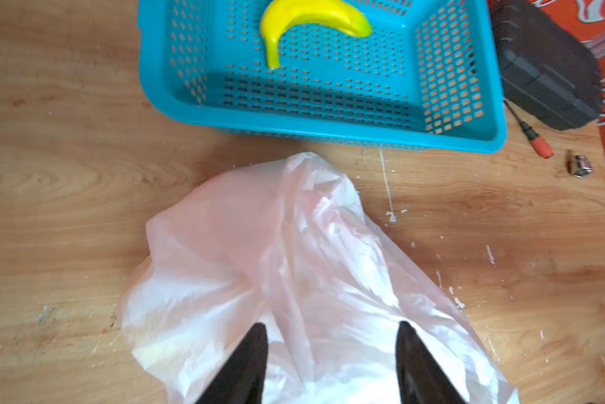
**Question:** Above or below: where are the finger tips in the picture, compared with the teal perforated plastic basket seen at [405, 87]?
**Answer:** below

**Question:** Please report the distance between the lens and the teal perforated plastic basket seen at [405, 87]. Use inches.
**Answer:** about 15.4 inches

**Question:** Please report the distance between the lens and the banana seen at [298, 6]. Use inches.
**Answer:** about 12.3 inches

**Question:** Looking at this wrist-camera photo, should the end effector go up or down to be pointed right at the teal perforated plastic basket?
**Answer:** up

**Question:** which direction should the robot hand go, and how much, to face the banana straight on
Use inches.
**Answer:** left: 1.3 inches, then up: 5.0 inches

